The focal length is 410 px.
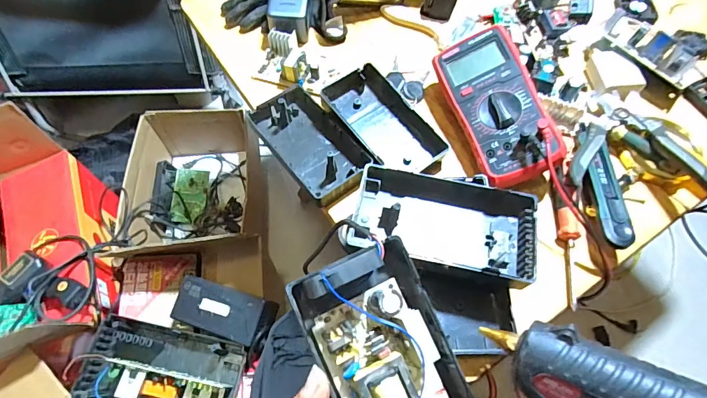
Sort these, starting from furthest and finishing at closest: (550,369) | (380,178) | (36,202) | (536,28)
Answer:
1. (36,202)
2. (536,28)
3. (380,178)
4. (550,369)

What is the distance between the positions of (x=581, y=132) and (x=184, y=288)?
1.968ft

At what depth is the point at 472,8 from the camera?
584mm

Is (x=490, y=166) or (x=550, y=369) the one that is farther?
(x=490, y=166)

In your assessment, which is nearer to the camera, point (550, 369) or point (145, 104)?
point (550, 369)

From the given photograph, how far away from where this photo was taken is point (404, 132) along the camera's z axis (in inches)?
19.46

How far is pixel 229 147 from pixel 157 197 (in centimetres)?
24.2

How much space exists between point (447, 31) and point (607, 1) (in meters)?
0.247

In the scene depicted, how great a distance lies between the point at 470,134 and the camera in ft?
1.493

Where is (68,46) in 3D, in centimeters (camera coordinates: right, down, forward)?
(-62.8, -33.5, 90.2)

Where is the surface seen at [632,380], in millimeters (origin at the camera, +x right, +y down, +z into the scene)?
(138, 90, 203)

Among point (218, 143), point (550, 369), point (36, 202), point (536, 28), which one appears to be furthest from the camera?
point (218, 143)

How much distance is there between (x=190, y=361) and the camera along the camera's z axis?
24.97 inches

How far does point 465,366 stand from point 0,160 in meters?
0.917

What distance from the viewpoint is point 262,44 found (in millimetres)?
582

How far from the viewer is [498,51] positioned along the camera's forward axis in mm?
468

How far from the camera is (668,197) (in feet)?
1.508

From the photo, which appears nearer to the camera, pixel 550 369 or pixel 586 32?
pixel 550 369

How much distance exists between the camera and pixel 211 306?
2.048 ft

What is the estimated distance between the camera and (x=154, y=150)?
100.9 centimetres

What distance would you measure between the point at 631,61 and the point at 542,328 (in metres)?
0.438

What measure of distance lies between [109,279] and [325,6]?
2.122 ft

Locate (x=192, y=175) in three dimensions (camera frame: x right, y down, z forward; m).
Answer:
(-0.402, -0.059, 1.025)
